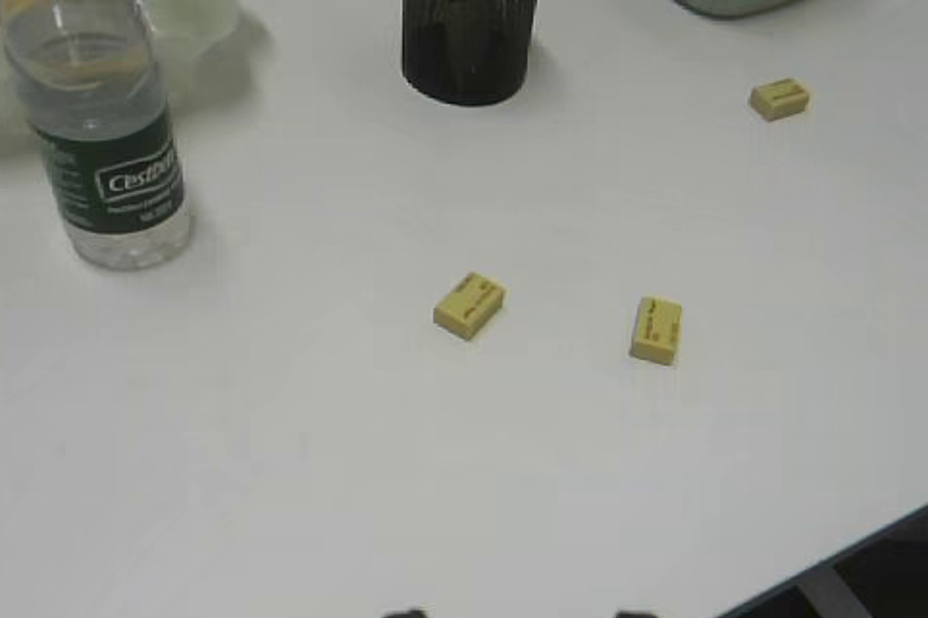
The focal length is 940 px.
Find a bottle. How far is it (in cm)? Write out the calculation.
Position in the image: (83, 62)
Edges: (43, 142), (165, 107)
Apparent size = sqrt((165 - 43)**2 + (142 - 107)**2) = 127 px
Real size ~ 5.1 cm
Depth = focal length * real size / apparent size = 940 * 5.1 / 127 = 37.7 cm
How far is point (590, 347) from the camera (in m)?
0.461
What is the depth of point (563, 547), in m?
0.391
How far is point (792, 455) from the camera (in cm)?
43.5
